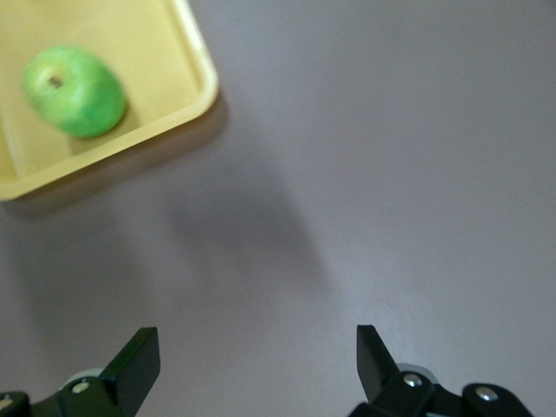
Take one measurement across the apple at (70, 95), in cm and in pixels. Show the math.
Physical size ≈ 7.4 cm
Opposite edges: (45, 121), (102, 63)
Size in the image = √((102 - 45)² + (121 - 63)²) = 81 px
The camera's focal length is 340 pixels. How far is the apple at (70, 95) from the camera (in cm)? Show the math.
Distance = focal length · physical size / size in the image = 340 · 7.4 / 81 = 31.1 cm
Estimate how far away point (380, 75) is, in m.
0.343
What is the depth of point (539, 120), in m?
0.322
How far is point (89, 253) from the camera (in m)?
0.341
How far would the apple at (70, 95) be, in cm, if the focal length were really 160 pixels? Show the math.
Distance = focal length · physical size / size in the image = 160 · 7.4 / 81 = 14.6 cm
